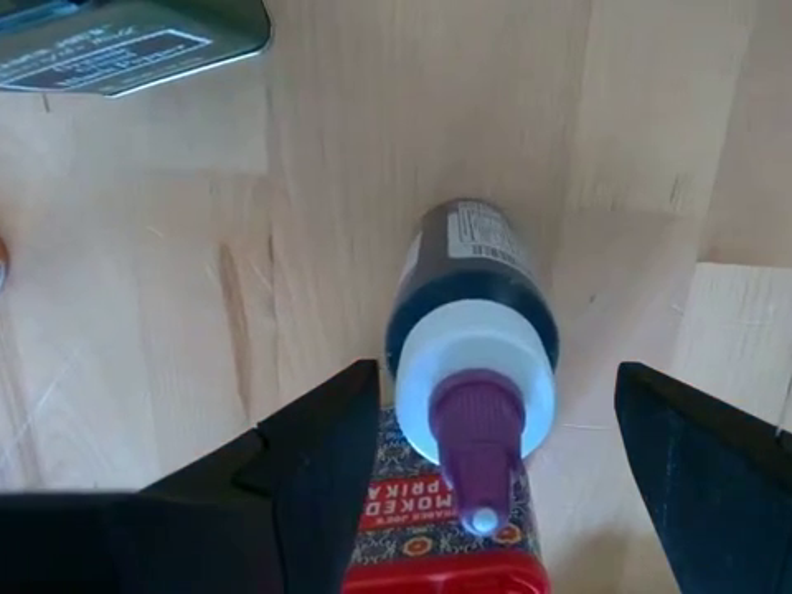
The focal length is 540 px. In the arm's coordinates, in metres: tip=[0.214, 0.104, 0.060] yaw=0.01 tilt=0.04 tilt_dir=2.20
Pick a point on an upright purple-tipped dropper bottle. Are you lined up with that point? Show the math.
Upright purple-tipped dropper bottle: at (469, 337)
Spot straight below the gripper: (506, 386)
Error right in the picture ≈ -0.008 m
Error up in the picture ≈ 0.019 m
Picture right, in the arm's axes = (cos(yaw), sin(yaw)) = (cos(0.01), sin(0.01)) = (1.000, 0.010)
Picture up, in the arm's axes = (-sin(yaw), cos(yaw)) = (-0.010, 1.000)
Move = error right × picture right + error up × picture up = -0.008 × (1.000, 0.010) + 0.019 × (-0.010, 1.000) = (-0.008, 0.019) m
New position = tip + move = (0.214, 0.104) + (-0.008, 0.019) = (0.206, 0.123) m
Length of the move = √((-0.008)² + 0.019²) = 0.021 m
Lined up (within 0.02 m)? 0.021 ≥ 0.02, so no
